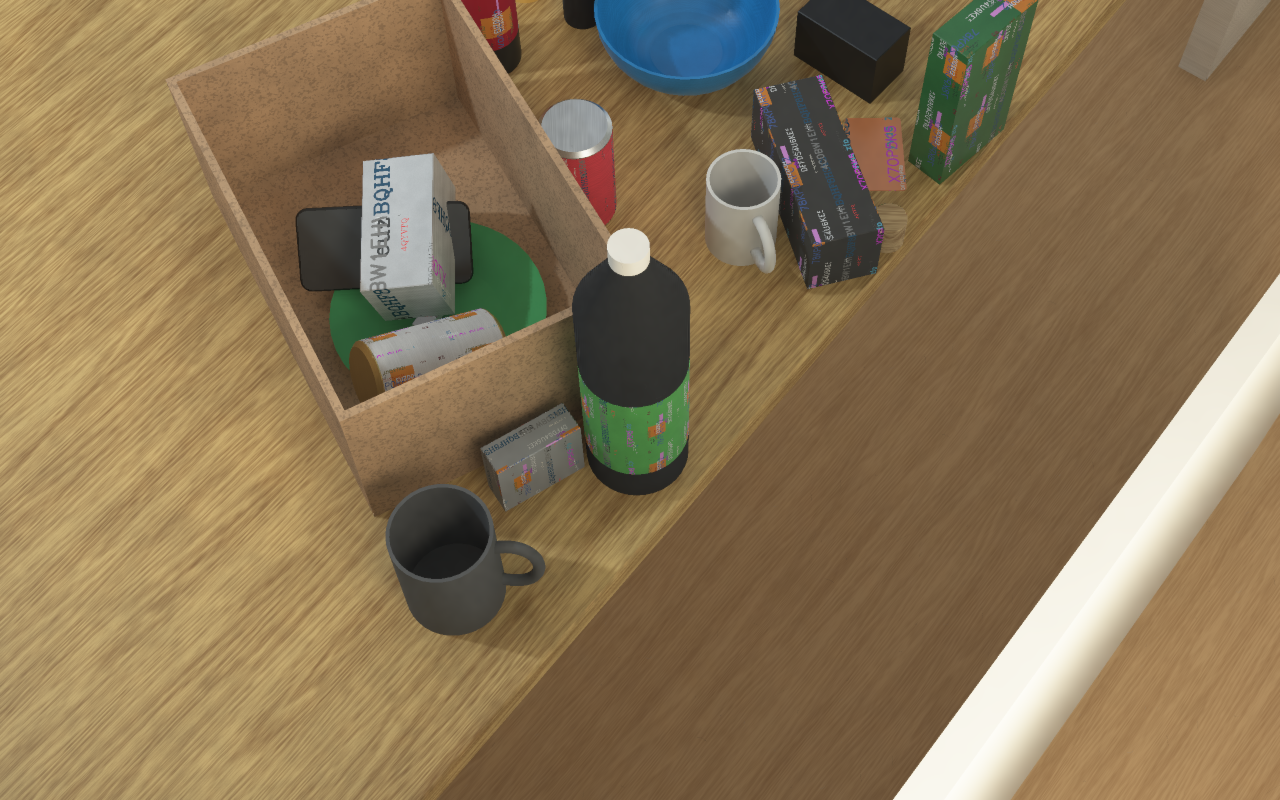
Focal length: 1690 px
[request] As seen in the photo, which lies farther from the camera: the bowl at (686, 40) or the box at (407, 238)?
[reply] The bowl
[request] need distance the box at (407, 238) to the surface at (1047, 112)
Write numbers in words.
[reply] Five feet
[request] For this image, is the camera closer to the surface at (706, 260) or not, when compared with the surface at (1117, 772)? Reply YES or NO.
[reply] YES
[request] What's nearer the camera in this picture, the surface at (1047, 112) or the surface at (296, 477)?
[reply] The surface at (296, 477)
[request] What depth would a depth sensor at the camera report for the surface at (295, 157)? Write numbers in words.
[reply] Five feet
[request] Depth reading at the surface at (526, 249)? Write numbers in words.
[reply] Five feet
